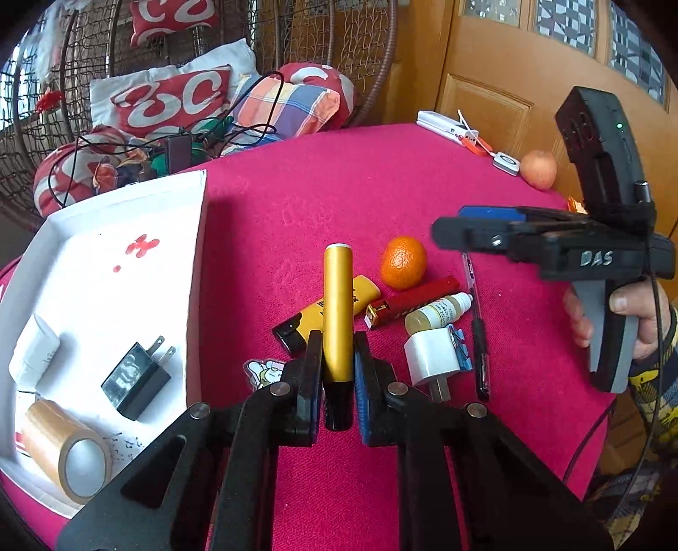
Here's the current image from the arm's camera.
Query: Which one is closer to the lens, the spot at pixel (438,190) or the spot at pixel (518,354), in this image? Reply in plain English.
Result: Looks like the spot at pixel (518,354).
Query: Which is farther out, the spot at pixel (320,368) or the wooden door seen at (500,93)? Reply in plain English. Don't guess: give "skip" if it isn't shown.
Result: the wooden door seen at (500,93)
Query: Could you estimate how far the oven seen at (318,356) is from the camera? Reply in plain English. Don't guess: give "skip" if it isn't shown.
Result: skip
